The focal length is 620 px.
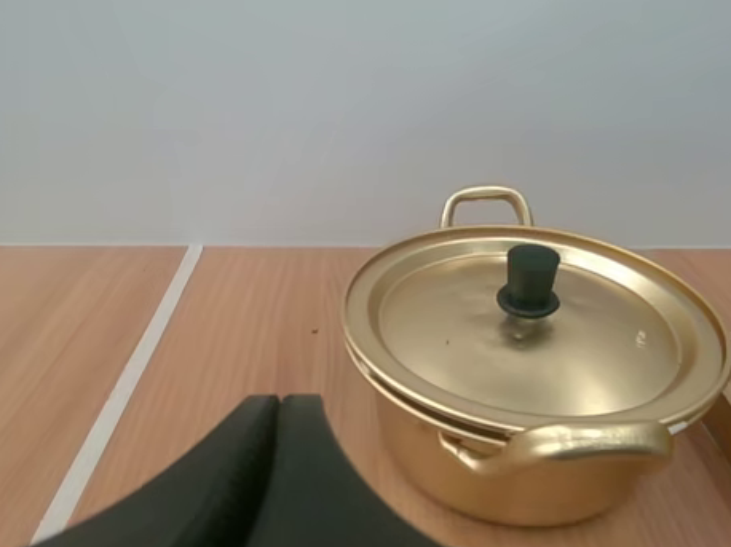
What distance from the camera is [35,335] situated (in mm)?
400

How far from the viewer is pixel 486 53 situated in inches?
16.87

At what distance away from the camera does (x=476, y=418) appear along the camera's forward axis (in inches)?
8.80

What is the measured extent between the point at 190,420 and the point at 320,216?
212 mm

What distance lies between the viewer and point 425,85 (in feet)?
1.443

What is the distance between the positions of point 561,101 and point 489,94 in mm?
51

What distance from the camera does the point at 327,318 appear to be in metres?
0.418

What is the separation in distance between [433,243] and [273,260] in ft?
0.592

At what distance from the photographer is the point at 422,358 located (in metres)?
0.262

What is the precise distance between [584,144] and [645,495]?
264mm

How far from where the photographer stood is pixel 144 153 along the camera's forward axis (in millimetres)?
470

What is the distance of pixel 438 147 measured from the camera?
46.2cm

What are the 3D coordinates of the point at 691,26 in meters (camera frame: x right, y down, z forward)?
(0.217, -0.165, 0.417)

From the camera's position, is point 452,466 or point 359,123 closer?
point 452,466

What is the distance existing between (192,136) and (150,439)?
0.779 ft

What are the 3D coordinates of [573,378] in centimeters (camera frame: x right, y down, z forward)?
(8.2, 4.2, 24.4)

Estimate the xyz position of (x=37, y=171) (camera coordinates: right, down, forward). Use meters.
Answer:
(-0.255, -0.079, 0.479)

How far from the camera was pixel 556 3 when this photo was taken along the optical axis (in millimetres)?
412

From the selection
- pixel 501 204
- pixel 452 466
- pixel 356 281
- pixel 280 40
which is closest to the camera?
pixel 452 466

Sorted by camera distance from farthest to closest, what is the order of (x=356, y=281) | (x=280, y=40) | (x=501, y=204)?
1. (x=501, y=204)
2. (x=280, y=40)
3. (x=356, y=281)

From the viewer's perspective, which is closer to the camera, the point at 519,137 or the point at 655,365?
the point at 655,365

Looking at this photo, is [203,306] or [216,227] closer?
[203,306]

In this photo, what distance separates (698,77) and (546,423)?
0.332m
